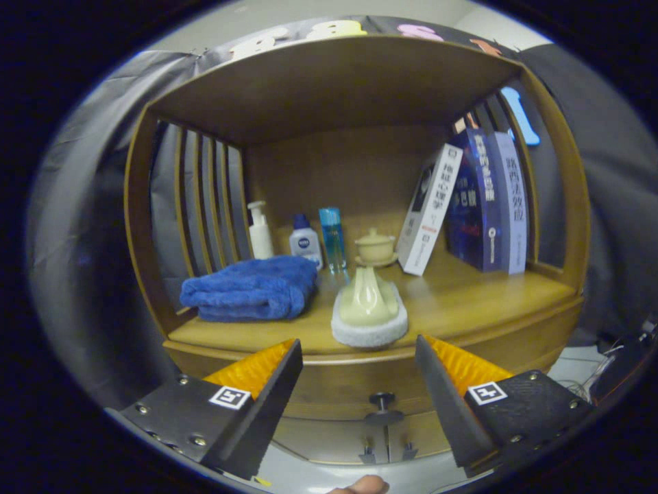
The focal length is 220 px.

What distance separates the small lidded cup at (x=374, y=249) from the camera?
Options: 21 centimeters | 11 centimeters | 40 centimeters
40 centimeters
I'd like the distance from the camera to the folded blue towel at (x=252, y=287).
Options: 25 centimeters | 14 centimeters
25 centimeters
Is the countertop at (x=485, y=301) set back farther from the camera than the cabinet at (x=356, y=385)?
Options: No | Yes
Yes
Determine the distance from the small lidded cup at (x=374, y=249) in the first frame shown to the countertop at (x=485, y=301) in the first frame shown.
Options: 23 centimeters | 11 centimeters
23 centimeters
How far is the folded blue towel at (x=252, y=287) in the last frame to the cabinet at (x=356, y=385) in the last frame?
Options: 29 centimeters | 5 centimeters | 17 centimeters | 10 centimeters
17 centimeters
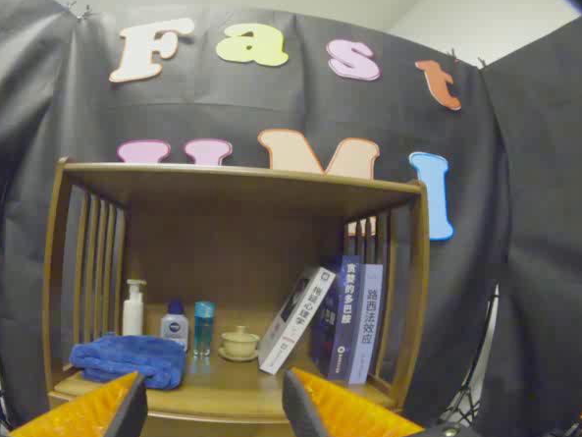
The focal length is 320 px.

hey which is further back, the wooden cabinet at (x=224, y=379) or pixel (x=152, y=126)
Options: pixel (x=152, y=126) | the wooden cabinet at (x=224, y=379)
pixel (x=152, y=126)
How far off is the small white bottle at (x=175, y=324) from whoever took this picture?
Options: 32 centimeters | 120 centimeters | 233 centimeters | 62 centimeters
62 centimeters
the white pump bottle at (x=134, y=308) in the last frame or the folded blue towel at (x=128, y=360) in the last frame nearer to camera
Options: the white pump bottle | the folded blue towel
the folded blue towel
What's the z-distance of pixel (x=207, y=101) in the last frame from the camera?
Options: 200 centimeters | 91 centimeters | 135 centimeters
91 centimeters
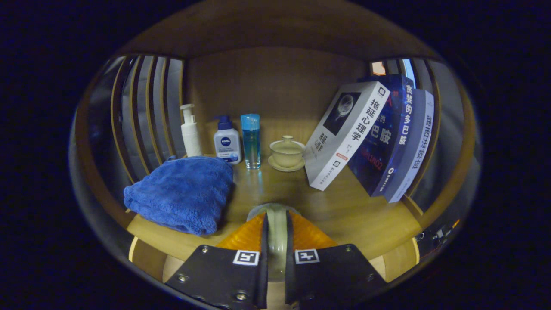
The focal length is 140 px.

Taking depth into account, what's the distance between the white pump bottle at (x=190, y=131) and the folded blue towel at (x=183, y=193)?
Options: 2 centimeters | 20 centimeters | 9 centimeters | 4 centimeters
20 centimeters
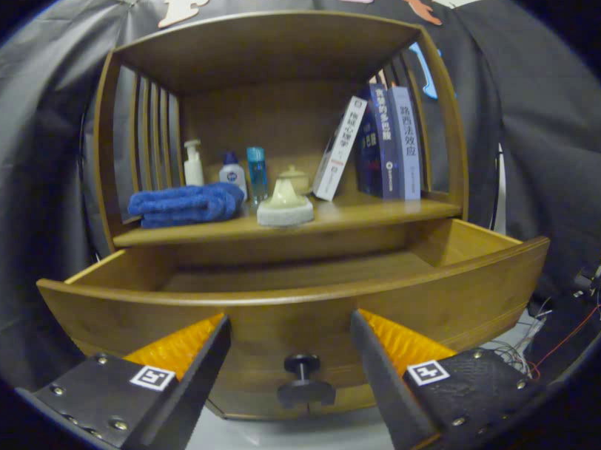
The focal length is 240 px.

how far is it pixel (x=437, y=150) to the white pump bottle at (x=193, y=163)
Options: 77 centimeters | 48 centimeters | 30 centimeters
77 centimeters
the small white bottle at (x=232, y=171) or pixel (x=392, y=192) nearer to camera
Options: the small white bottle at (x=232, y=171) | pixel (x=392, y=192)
pixel (x=392, y=192)
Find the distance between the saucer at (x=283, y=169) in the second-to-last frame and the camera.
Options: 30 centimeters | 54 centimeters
30 centimeters
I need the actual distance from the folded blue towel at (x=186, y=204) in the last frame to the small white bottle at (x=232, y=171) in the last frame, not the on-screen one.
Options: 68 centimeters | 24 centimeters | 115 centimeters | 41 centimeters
24 centimeters
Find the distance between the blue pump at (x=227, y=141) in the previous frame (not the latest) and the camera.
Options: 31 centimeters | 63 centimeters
31 centimeters
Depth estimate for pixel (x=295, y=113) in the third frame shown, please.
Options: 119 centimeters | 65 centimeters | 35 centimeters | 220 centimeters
35 centimeters
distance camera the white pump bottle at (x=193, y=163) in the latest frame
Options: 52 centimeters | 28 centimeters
52 centimeters
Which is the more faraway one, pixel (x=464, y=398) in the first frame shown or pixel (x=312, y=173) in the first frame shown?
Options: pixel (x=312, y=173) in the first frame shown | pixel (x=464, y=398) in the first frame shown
pixel (x=312, y=173) in the first frame shown
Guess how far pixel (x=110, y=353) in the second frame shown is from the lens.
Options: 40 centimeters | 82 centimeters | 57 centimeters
40 centimeters
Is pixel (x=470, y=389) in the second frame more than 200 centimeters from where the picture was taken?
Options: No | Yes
No
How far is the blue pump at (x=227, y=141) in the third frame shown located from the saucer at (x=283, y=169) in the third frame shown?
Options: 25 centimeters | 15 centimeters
15 centimeters
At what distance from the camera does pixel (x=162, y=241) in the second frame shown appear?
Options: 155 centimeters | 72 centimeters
72 centimeters
